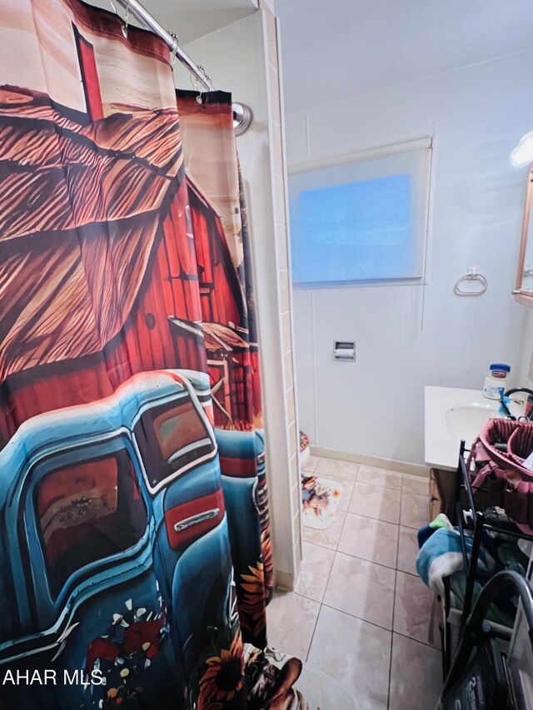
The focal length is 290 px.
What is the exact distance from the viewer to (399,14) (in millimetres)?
1144

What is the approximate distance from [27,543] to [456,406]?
68.2 inches

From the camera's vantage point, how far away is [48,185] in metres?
0.46

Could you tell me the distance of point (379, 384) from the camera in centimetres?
207

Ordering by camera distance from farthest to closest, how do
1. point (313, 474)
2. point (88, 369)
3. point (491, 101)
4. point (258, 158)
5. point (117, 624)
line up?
1. point (313, 474)
2. point (491, 101)
3. point (258, 158)
4. point (117, 624)
5. point (88, 369)

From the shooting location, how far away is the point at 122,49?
0.59 meters

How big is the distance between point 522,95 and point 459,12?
57cm

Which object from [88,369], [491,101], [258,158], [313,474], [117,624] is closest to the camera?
[88,369]

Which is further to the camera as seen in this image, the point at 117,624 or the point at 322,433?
the point at 322,433

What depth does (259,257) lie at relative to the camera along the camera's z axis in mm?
1099

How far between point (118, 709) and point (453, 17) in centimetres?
245

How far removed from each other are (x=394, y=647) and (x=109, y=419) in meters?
1.48

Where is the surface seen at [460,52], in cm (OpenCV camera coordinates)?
(92, -144, 139)

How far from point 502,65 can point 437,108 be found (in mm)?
287

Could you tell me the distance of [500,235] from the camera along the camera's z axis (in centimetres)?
158

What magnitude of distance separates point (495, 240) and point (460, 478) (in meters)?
1.32

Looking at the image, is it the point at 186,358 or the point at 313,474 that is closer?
the point at 186,358

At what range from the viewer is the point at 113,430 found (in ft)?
1.80

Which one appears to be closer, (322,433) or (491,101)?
(491,101)

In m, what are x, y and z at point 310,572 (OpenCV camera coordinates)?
(0.23, 1.13, 1.53)

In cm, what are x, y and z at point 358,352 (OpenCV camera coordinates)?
(65, -2, 208)

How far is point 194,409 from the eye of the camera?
752mm

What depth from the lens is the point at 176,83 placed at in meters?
1.05
